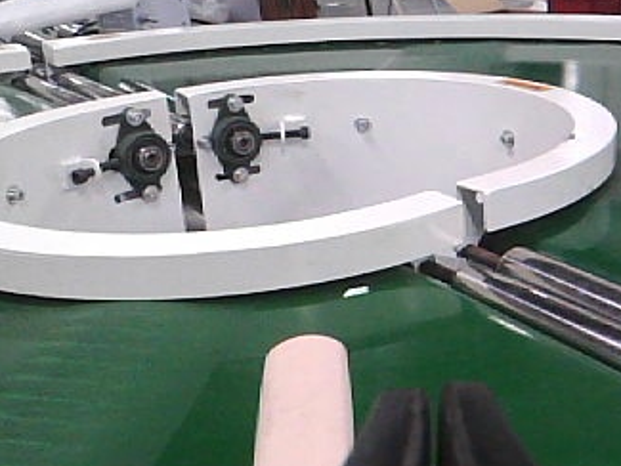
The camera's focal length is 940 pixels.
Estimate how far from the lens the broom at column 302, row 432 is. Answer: 366 mm
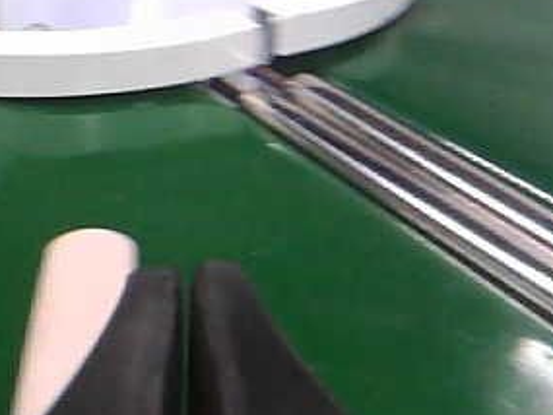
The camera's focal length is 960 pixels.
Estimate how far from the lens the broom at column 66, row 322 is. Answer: 362 mm
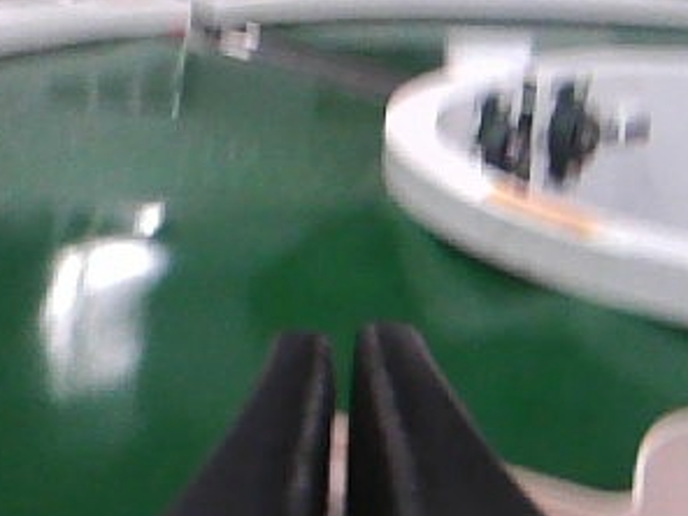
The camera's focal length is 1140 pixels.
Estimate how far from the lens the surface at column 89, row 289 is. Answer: 647 mm
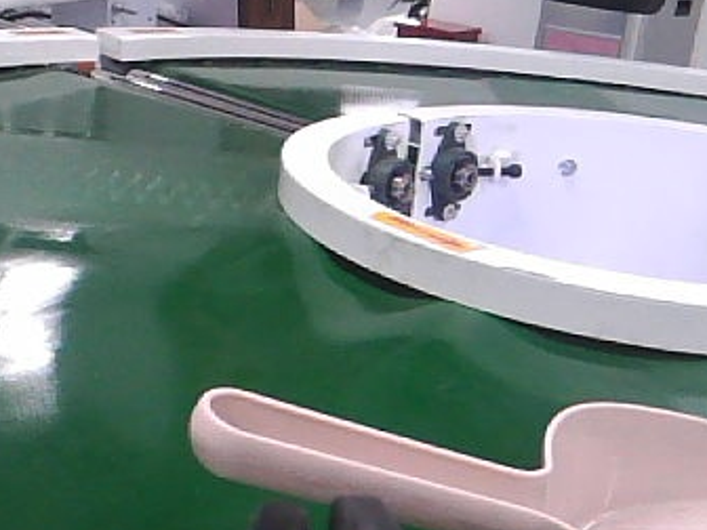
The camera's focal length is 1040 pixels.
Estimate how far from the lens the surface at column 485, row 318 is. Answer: 657 mm
